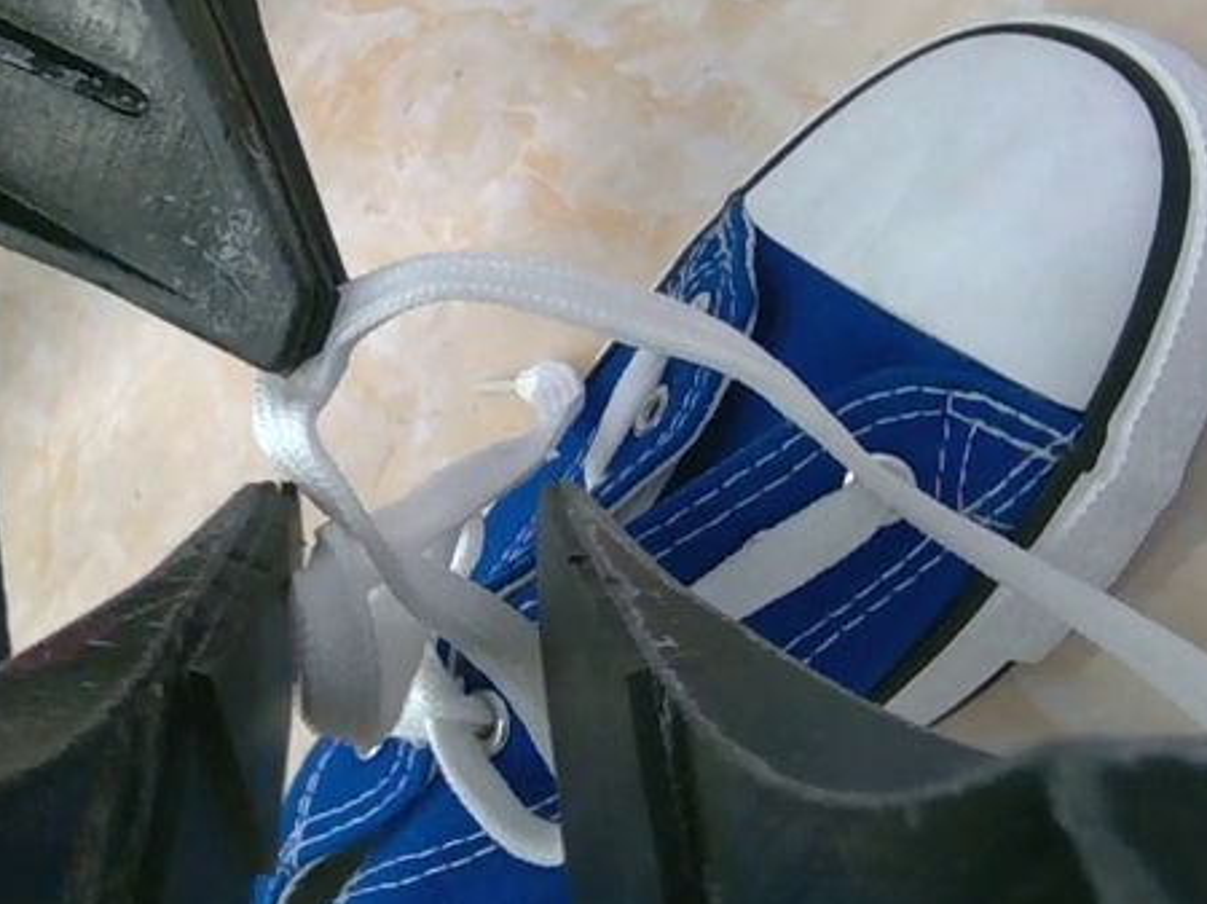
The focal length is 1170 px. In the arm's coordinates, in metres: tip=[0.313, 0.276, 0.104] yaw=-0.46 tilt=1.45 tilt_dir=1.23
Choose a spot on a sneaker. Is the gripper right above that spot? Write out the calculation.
Sneaker: pixel (889, 406)
Spot straight below the gripper: (421, 509)
Gap right in the picture ≈ 0.047 m
Gap up in the picture ≈ 0.015 m
Picture right, in the arm's axes = (cos(yaw), sin(yaw)) = (cos(-0.46), sin(-0.46)) = (0.896, -0.444)
Picture up, in the arm's axes = (-sin(yaw), cos(yaw)) = (0.444, 0.896)
Move = gap right × picture right + gap up × picture up = 0.047 × (0.896, -0.444) + 0.015 × (0.444, 0.896) = (0.049, -0.007) m
New position = tip + move = (0.313, 0.276) + (0.049, -0.007) = (0.362, 0.269) m
Distance to move = √(0.049² + (-0.007)²) = 0.049 m
Lined up (within 0.02 m)? 0.049 ≥ 0.02, so no
